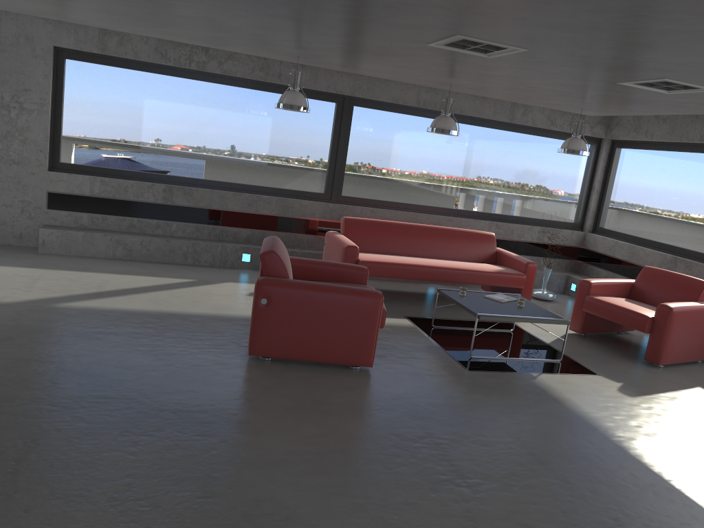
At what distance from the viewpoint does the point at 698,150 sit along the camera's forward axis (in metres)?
7.99

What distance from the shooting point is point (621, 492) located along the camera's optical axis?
3.64 meters

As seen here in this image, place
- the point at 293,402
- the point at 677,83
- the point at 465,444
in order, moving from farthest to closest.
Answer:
the point at 677,83, the point at 293,402, the point at 465,444

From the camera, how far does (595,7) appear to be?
307 cm

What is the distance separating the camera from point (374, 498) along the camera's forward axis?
10.6 feet

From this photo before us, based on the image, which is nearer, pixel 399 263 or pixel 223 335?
pixel 223 335

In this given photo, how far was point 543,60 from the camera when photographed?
15.4ft

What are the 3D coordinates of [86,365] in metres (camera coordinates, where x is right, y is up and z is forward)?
(-1.90, -0.73, 4.36)

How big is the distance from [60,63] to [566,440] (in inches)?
275

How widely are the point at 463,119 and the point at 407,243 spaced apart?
2231 mm

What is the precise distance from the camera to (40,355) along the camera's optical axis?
4.41m

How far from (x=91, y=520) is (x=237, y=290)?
4.35 metres

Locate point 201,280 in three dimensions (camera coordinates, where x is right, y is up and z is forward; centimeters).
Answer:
(-177, -20, 719)

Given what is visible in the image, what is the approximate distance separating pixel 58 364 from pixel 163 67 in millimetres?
4686

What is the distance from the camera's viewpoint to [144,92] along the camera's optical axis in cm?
778

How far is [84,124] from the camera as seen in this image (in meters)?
7.67

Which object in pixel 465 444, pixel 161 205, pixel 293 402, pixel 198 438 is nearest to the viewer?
pixel 198 438

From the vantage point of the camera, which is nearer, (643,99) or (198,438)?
(198,438)

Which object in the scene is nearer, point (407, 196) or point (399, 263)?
point (399, 263)

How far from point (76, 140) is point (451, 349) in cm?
534

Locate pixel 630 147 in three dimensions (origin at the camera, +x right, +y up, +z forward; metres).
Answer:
(4.20, 1.76, 9.21)

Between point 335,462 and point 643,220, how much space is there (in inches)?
281

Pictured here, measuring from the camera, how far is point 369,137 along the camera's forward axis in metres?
8.69
